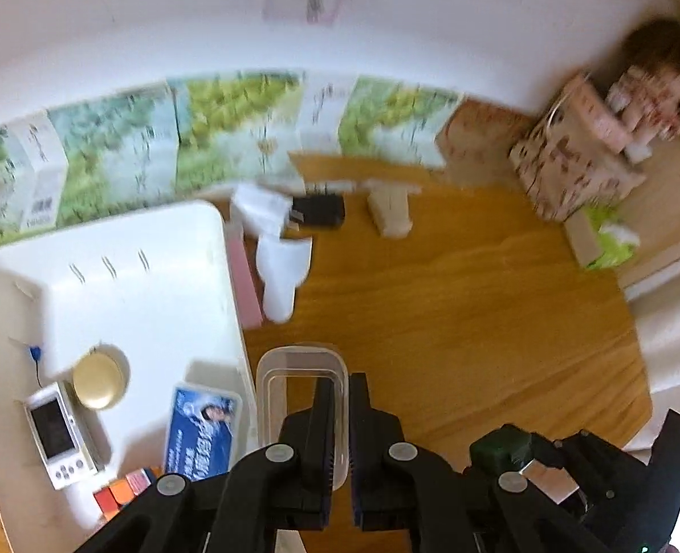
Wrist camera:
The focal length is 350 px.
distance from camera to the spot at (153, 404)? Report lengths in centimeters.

26.7 cm.

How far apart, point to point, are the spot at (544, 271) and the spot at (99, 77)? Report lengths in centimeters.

61.9 cm.

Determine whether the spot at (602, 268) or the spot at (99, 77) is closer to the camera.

The spot at (99, 77).

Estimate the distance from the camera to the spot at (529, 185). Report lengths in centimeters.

50.7 cm.

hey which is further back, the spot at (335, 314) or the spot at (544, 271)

The spot at (544, 271).

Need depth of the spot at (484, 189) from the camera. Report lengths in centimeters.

48.9 cm.

